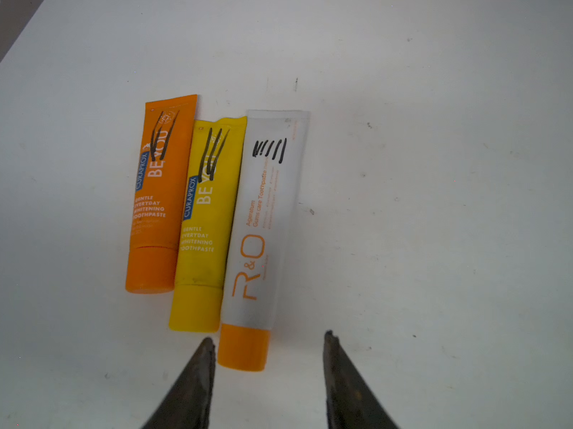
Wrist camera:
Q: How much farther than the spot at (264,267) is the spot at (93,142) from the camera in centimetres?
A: 5.2 centimetres
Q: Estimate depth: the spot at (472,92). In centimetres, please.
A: 21.9 centimetres
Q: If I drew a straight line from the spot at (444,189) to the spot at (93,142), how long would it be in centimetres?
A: 28.6 centimetres
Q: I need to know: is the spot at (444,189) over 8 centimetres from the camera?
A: Yes
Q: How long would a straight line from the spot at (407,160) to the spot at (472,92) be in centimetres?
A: 8.9 centimetres
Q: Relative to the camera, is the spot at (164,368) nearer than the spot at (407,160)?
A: Yes
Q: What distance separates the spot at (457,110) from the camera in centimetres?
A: 21.2 centimetres
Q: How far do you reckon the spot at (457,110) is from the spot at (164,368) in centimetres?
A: 28.5 centimetres
